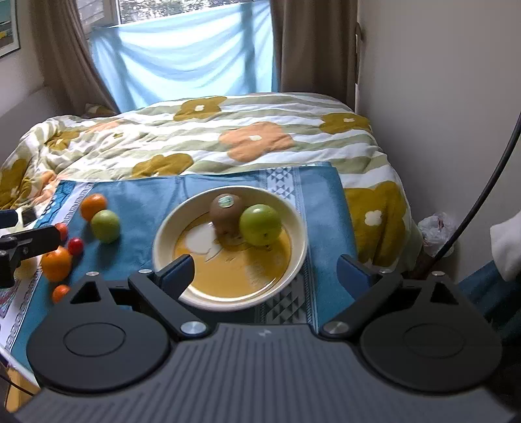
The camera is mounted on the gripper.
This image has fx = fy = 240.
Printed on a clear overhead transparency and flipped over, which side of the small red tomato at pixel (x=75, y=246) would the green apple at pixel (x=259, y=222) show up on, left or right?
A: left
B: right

A

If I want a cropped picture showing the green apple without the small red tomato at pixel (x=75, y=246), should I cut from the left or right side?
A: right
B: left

B

